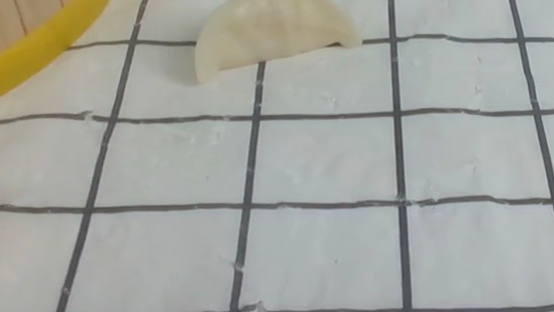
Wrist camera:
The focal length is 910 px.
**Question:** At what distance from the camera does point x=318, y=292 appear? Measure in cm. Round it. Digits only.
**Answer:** 26

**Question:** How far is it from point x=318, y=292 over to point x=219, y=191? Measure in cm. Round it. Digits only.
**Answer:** 5

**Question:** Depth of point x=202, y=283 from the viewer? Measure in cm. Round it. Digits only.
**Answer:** 26

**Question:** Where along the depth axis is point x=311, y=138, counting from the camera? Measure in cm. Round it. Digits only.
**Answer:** 30

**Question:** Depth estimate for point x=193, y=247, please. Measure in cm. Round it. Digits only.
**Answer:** 27

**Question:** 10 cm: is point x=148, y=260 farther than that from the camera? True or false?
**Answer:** True.

